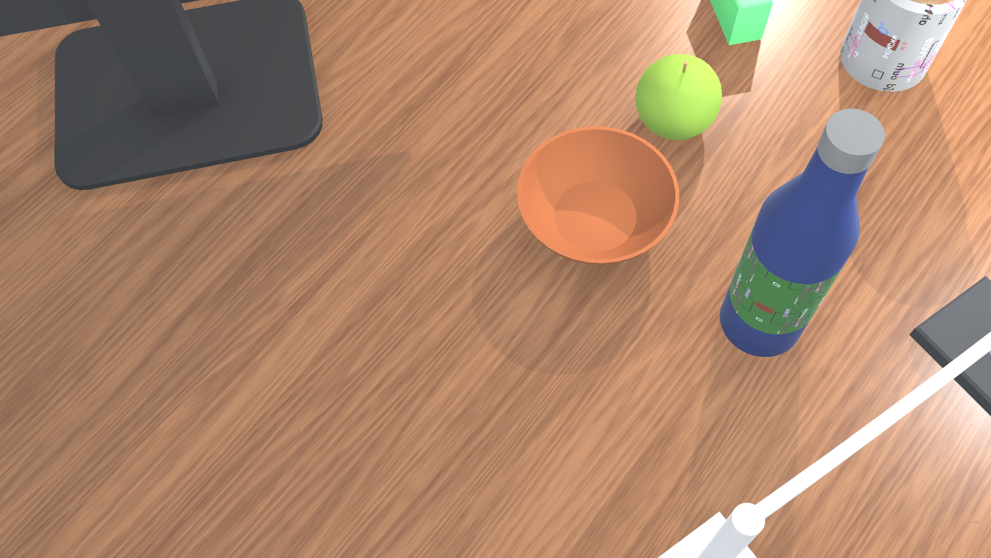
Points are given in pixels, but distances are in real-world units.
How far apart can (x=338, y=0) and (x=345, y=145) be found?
16.1cm

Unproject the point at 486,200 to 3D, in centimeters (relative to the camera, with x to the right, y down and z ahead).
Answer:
(-0.7, -6.3, 75.8)

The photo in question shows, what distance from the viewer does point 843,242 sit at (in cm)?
55.7

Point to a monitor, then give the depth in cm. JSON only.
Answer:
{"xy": [174, 83], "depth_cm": 76.5}

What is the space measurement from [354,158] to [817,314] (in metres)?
0.383

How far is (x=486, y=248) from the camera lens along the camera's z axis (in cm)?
73.7

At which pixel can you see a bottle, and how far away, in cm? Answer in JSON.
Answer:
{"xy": [801, 240], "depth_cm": 55.6}

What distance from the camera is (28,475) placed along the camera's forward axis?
2.182ft

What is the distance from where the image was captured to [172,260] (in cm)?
74.2

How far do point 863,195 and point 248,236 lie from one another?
48.5 cm

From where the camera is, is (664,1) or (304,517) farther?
(664,1)

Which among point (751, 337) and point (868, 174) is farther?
point (868, 174)

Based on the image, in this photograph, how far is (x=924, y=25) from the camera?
716mm

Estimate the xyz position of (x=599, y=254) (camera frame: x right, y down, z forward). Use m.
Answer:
(0.079, -0.019, 0.723)

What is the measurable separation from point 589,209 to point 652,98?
0.098 metres

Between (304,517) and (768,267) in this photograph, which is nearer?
(768,267)

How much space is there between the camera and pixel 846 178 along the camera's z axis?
0.510 metres

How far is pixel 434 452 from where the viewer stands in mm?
663

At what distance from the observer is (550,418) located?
0.672 m
